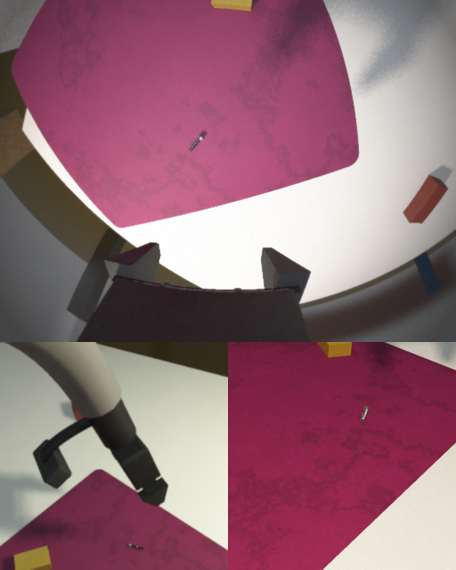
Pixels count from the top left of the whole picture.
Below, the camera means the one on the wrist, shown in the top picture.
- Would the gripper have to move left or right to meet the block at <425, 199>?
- right
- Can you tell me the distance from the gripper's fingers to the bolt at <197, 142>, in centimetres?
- 12.0 cm
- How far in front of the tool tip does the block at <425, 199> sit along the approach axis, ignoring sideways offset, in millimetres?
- 68 mm
